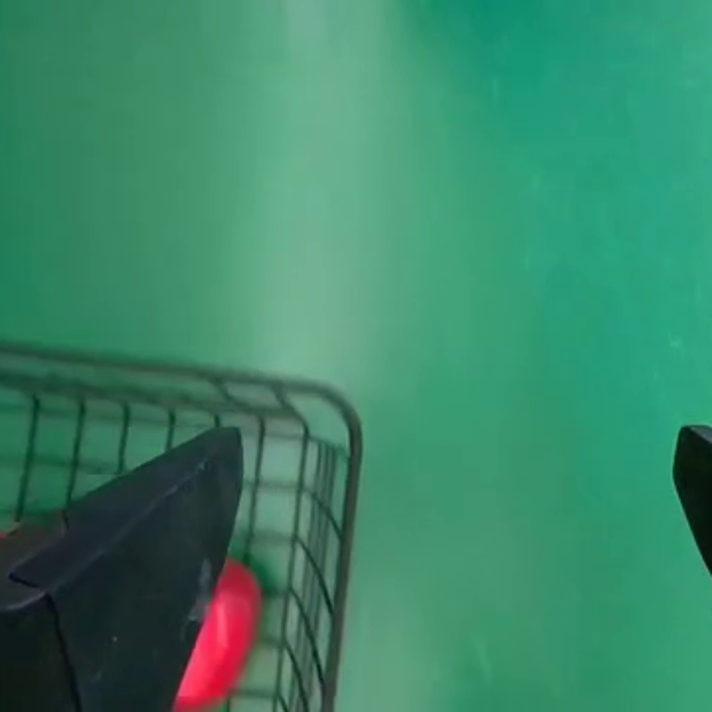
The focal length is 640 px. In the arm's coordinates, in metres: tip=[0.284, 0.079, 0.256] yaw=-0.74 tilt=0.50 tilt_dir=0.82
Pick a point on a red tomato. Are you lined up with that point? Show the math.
Red tomato: pixel (226, 639)
Spot straight below the gripper: (434, 452)
Gap right in the image ≈ -0.100 m
Gap up in the image ≈ -0.087 m
Image right, in the arm's axes = (cos(yaw), sin(yaw)) = (cos(-0.74), sin(-0.74)) = (0.738, -0.674)
Image up, in the arm's axes = (-sin(yaw), cos(yaw)) = (0.674, 0.738)
Move = gap right * image right + gap up * image up = -0.100 * (0.738, -0.674) + (-0.087) * (0.674, 0.738) = (-0.132, 0.003) m
Target = tip + move = (0.284, 0.079) + (-0.132, 0.003) = (0.152, 0.082) m
Length of the move = sqrt((-0.132)^2 + 0.003^2) = 0.132 m
Lined up (within 0.02 m)? 0.132 >= 0.02, so no
